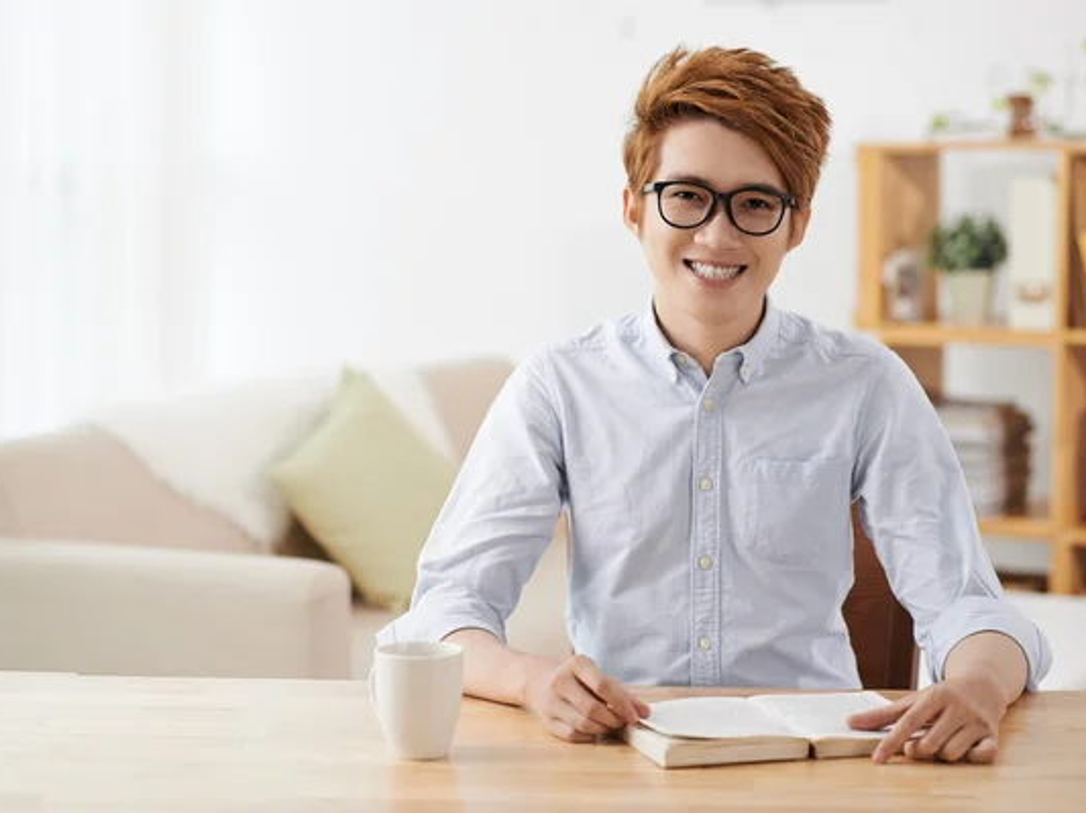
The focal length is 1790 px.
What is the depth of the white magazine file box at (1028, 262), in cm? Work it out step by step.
Endpoints: (1032, 176), (1031, 329)
Physical span ≈ 37.2 cm
Span in pixels = sqrt((1032 - 1031)^2 + (329 - 176)^2) = 153 px
Depth = focal length * physical span / span in pixels = 1790 * 37.2 / 153 = 435.2 cm
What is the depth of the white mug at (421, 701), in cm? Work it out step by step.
Endpoints: (415, 642), (415, 760)
Physical span ≈ 9.1 cm
Span in pixels = 760 - 642 = 118 px
Depth = focal length * physical span / span in pixels = 1790 * 9.1 / 118 = 138.0 cm
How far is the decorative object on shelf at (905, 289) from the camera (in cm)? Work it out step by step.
Endpoints: (904, 248), (904, 322)
Physical span ≈ 18.4 cm
Span in pixels = 322 - 248 = 74 px
Depth = focal length * physical span / span in pixels = 1790 * 18.4 / 74 = 445.1 cm
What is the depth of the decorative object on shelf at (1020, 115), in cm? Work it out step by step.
Endpoints: (1018, 92), (1022, 138)
Physical span ≈ 10.9 cm
Span in pixels = sqrt((1022 - 1018)^2 + (138 - 92)^2) = 46 px
Depth = focal length * physical span / span in pixels = 1790 * 10.9 / 46 = 424.2 cm
